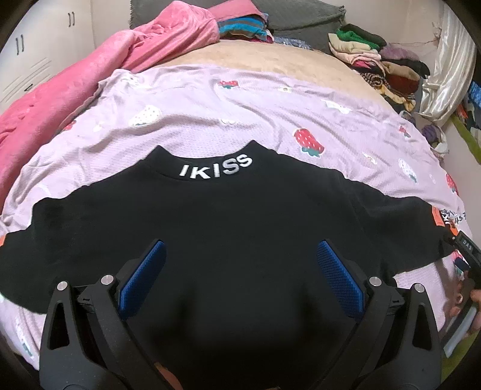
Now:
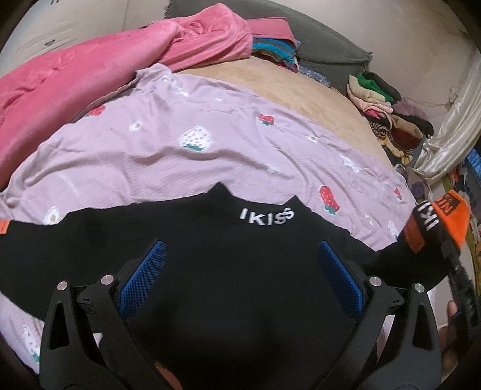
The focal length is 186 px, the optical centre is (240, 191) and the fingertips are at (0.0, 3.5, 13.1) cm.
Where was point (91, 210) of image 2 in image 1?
[49, 199]
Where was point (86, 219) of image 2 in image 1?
[44, 207]
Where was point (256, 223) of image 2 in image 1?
[200, 176]
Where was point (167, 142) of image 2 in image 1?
[117, 127]
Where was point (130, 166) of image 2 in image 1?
[84, 157]
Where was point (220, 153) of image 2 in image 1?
[164, 121]
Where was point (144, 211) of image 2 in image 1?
[90, 190]
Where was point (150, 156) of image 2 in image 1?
[99, 143]
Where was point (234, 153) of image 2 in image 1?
[178, 117]
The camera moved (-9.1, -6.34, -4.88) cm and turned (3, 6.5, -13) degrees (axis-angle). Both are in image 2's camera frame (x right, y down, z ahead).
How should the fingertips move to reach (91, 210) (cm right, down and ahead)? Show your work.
Match in image 1: (49, 199)
Lens distortion: too large to triangulate
Estimated depth ≈ 16.6 cm
Right of the camera ≈ -17.6 cm
Down from the camera ≈ 2.2 cm
From the fingertips = (right, down, depth) - fingertips = (-17.6, 2.2, 16.6) - (0.0, 3.5, 13.1) = (-17.6, -1.3, 3.5) cm
Between the fingers? no
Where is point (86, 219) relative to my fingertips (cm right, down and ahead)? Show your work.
Match in image 1: (44, 207)
Lens distortion: too large to triangulate
Estimated depth ≈ 15.4 cm
Right of the camera ≈ -17.4 cm
Down from the camera ≈ 3.2 cm
From the fingertips = (right, down, depth) - fingertips = (-17.4, 3.2, 15.4) - (0.0, 3.5, 13.1) = (-17.4, -0.3, 2.3) cm
Between the fingers? no
